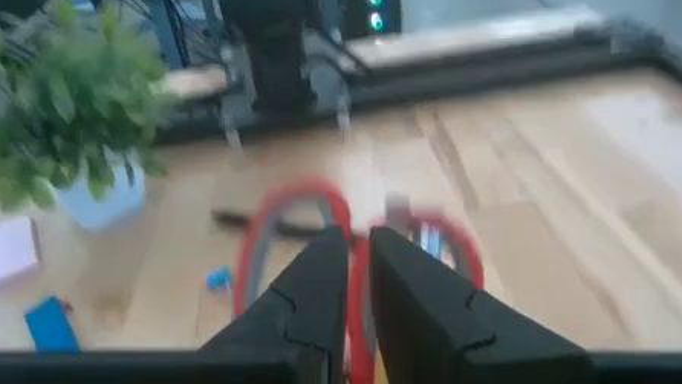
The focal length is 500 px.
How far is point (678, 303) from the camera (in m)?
0.269
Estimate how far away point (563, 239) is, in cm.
32.0
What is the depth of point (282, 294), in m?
0.071
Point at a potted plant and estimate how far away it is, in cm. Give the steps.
Pixel: (49, 144)
Opposite edges: (34, 202), (76, 11)
Apparent size = √((76 − 34)² + (202 − 11)²) = 196 px
Real size ≈ 13.7 cm
Distance from the camera = focal length × real size / apparent size = 500 × 13.7 / 196 = 34.9 cm
